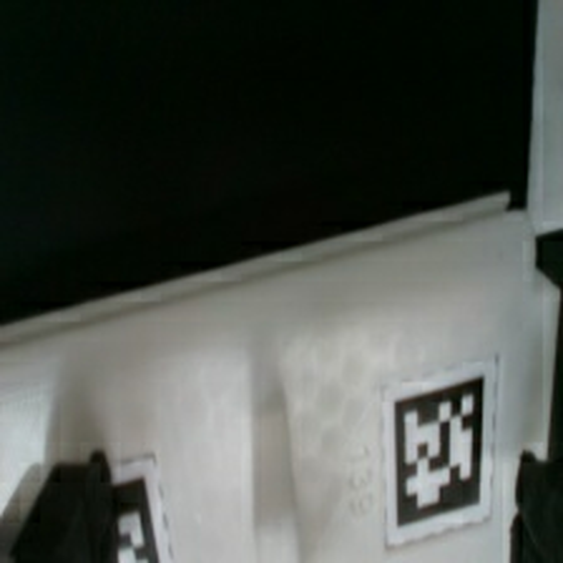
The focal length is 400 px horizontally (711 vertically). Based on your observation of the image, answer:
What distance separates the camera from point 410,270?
72mm

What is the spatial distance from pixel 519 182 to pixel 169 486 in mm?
85

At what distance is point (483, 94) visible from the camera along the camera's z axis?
86 mm

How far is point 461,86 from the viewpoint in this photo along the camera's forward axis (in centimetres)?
8.6

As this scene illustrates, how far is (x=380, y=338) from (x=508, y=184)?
0.137 feet

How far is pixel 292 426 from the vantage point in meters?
0.075

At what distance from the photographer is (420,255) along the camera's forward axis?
7.2 cm

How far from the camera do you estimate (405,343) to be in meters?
0.074

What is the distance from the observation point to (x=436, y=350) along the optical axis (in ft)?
0.247

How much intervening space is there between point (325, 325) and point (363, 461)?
18 mm

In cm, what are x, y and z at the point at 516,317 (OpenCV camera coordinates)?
(4.4, 0.4, 7.6)

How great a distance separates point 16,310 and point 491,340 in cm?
9.8

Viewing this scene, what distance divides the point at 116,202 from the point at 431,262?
63 mm

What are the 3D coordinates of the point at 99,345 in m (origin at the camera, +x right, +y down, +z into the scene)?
(-0.033, 0.007, 0.071)

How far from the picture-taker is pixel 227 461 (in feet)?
0.248

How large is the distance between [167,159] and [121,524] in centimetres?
4.1

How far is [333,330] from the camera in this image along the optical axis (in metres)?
0.073

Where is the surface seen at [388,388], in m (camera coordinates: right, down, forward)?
(0.020, 0.012, 0.076)
